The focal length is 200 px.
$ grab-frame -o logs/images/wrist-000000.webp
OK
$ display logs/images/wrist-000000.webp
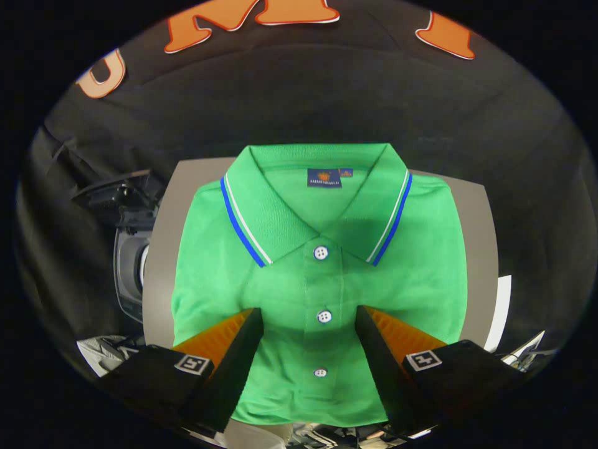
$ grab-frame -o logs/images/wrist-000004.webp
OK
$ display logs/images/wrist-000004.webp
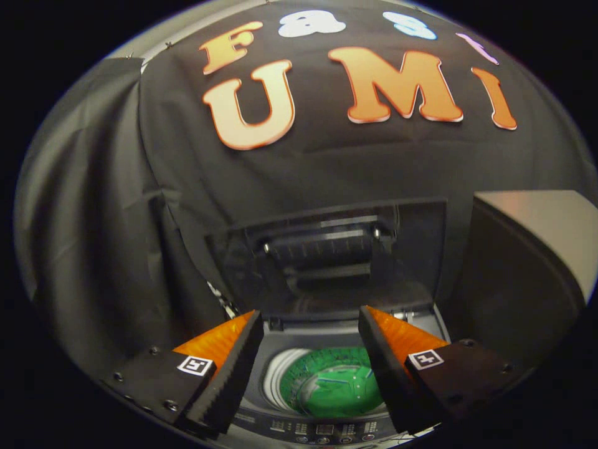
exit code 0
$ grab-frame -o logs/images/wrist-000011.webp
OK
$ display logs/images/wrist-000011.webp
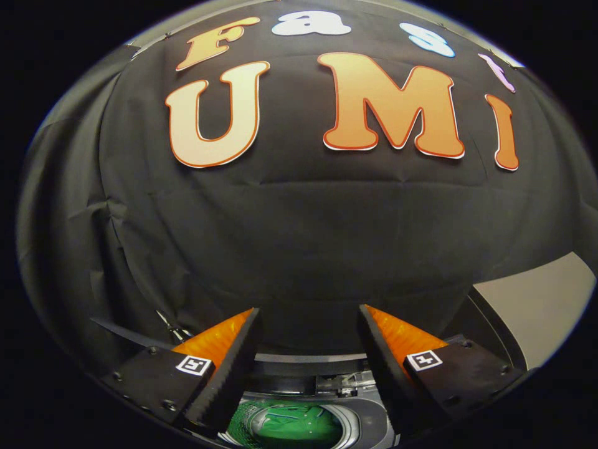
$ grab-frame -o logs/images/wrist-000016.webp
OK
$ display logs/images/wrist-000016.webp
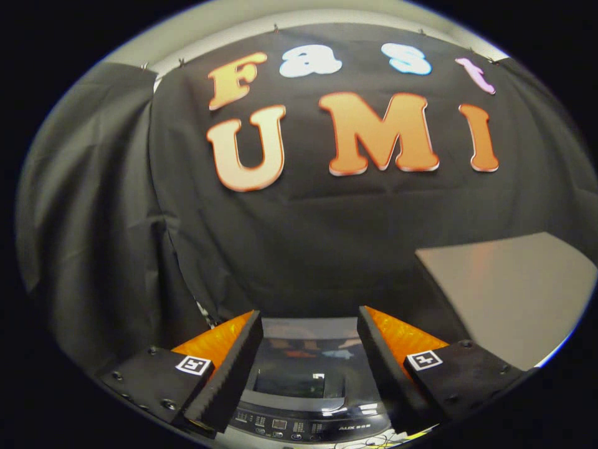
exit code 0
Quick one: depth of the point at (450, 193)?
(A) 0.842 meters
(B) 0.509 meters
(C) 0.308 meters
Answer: B
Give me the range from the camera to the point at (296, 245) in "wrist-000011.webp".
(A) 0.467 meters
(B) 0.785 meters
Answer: A
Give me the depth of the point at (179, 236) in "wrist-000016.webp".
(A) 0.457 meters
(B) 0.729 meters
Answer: B
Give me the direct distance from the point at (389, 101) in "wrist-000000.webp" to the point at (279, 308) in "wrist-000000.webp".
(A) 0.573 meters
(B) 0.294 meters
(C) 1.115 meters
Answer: A
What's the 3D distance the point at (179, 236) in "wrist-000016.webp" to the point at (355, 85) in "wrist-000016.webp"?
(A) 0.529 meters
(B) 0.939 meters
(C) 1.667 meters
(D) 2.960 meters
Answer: B
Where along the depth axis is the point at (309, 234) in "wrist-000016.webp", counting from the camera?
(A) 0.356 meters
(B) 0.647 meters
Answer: B
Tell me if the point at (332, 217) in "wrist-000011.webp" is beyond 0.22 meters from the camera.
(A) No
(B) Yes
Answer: B
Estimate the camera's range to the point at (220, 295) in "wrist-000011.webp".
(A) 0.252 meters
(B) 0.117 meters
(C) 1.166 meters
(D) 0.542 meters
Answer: D
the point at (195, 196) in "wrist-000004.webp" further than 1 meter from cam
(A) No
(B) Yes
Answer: A
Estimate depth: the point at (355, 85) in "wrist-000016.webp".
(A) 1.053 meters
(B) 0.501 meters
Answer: B
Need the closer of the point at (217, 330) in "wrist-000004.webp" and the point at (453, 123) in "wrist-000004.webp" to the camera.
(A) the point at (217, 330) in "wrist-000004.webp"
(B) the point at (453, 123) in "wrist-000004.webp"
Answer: A
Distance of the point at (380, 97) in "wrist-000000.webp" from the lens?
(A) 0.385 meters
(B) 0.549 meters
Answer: A
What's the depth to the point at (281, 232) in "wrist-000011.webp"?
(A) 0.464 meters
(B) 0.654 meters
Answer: A
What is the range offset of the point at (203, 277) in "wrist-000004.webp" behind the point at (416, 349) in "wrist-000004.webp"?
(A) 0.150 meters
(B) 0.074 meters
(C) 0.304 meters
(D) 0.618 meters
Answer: D
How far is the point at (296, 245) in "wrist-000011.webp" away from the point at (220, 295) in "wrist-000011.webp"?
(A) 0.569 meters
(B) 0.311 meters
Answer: B
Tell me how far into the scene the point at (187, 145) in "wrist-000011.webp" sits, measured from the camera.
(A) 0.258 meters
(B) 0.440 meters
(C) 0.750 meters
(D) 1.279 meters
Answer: B
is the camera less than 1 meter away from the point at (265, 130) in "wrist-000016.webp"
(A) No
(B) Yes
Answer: B
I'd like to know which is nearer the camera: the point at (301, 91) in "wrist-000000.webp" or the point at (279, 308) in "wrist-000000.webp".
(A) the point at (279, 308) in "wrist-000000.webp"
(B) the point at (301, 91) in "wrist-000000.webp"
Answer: A
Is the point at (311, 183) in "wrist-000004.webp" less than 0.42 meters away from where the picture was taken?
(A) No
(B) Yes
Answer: A
